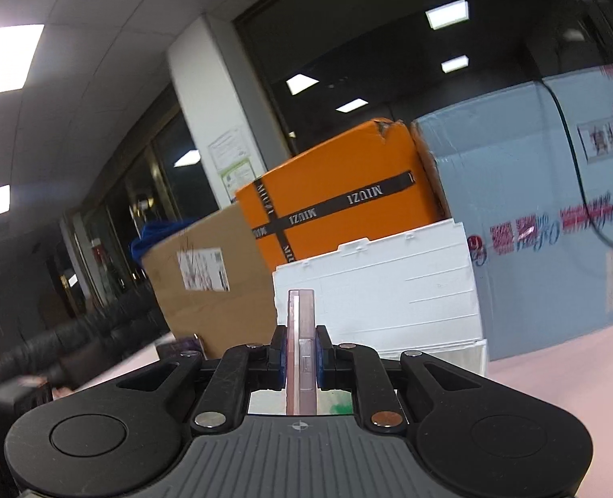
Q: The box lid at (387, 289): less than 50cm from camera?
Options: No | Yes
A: Yes
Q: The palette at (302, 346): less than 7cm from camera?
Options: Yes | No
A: No
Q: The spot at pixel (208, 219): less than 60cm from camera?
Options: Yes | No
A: Yes
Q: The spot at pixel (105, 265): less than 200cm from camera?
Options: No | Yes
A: No
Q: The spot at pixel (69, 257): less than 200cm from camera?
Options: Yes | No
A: No
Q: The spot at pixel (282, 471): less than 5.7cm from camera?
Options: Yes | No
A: Yes
